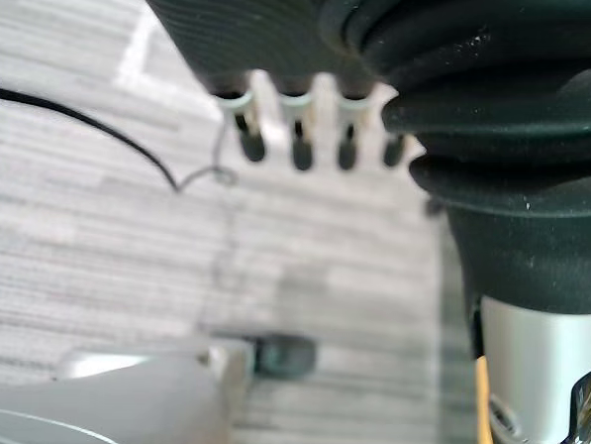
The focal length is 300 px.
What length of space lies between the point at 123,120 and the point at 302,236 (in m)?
0.395

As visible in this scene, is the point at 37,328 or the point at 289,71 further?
the point at 37,328

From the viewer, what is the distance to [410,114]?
0.064 metres

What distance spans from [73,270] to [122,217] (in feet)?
0.337

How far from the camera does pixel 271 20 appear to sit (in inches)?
3.07

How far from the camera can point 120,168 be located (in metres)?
0.545

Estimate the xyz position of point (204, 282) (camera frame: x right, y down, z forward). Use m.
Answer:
(-0.148, 0.101, 0.504)

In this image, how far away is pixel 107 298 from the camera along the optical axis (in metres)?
0.471

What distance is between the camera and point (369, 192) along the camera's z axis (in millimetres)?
631

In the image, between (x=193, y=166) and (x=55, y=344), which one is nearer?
(x=55, y=344)

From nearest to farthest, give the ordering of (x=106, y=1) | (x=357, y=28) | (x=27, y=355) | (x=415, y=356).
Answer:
(x=357, y=28)
(x=27, y=355)
(x=415, y=356)
(x=106, y=1)

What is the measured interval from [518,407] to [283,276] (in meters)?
0.473

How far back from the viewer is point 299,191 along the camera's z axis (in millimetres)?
600

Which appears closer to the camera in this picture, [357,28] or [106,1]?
[357,28]

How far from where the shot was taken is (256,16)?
7.7 cm

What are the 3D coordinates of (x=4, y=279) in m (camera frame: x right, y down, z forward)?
(-0.417, 0.084, 0.453)

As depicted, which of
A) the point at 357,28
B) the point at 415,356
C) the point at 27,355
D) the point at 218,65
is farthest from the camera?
the point at 415,356

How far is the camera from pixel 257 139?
16.2 cm

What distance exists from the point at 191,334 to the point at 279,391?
164mm

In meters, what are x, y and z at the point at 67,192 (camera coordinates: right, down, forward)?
(-0.369, -0.047, 0.514)

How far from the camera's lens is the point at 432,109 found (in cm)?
5.9

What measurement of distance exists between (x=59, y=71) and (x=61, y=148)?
0.168m

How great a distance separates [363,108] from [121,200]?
19.89 inches
